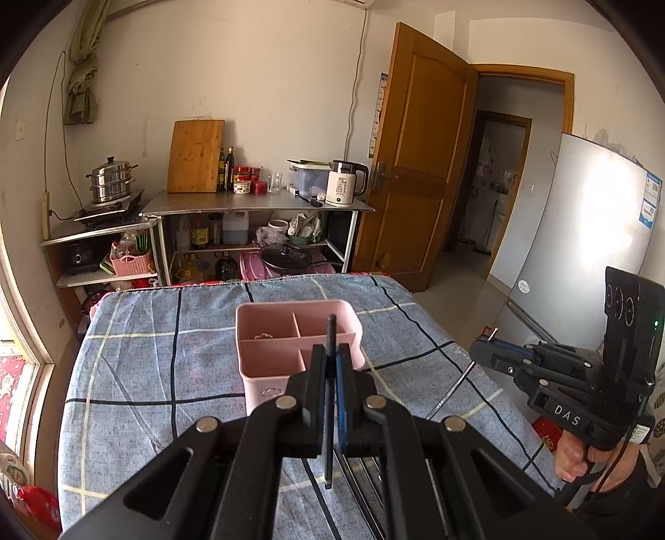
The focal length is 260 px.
Pixel x=139, y=177 is at a depth of 112 centimeters.
As the crow flies, pixel x=289, y=117 to pixel x=139, y=177 is 100 centimeters.
Pixel x=171, y=238 is at a depth of 121 centimeters.
